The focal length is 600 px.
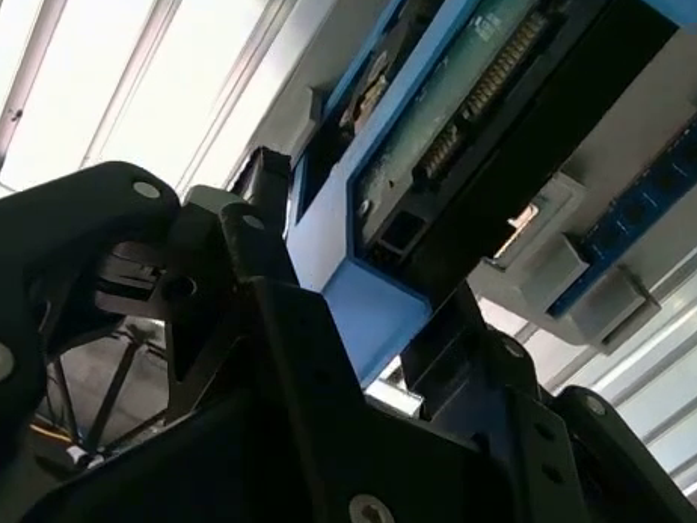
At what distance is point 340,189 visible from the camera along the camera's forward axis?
0.14 m

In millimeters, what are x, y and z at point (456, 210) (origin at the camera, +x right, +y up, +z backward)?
(20, 10, -114)

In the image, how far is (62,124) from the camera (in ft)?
0.87

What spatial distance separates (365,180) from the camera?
0.14m

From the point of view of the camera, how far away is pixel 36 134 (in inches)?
10.54

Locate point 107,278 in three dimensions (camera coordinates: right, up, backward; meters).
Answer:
(-0.039, -0.003, -0.096)

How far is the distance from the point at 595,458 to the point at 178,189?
0.747ft

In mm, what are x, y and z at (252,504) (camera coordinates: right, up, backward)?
(-11, -28, -67)

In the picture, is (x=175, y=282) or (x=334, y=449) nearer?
(x=334, y=449)

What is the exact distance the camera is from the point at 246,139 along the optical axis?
0.27 m

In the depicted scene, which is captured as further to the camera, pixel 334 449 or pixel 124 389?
pixel 124 389

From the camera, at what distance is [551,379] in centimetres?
35.5

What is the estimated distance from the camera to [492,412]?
10.0cm

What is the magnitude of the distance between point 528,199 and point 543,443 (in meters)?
0.04

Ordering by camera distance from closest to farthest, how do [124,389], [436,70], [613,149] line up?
1. [436,70]
2. [613,149]
3. [124,389]

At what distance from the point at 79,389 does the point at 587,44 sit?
154.2 cm

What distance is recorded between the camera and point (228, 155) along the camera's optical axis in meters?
0.28

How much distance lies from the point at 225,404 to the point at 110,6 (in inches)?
8.68

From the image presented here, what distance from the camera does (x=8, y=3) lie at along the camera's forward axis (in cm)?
23.8

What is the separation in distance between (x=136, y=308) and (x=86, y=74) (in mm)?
197

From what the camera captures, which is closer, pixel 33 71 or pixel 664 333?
pixel 33 71

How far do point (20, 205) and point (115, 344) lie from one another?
1389 mm

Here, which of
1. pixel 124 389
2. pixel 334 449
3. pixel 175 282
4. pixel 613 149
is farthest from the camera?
pixel 124 389
